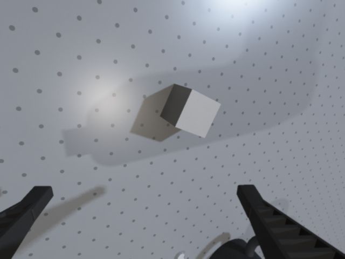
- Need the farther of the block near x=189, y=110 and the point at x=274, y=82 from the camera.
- The point at x=274, y=82
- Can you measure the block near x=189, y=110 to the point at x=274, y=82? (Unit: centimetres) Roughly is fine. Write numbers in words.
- Eleven centimetres
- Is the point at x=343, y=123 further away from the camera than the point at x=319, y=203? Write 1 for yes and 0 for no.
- 0
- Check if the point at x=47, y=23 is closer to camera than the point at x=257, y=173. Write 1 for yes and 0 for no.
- 1
